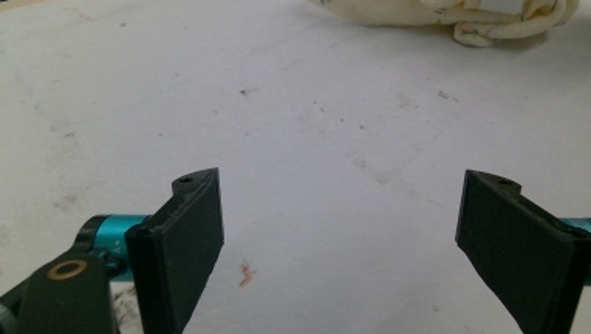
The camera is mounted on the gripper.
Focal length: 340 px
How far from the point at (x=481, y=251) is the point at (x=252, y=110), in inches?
About 7.0 inches.
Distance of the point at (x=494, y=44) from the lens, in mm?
295 millimetres from the camera.
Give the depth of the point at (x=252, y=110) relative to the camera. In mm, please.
About 235 millimetres from the camera.
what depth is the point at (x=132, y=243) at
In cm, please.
6.9 centimetres from the camera.
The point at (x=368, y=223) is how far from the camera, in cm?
That's 17.5 centimetres.
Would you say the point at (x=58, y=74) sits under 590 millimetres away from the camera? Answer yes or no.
yes
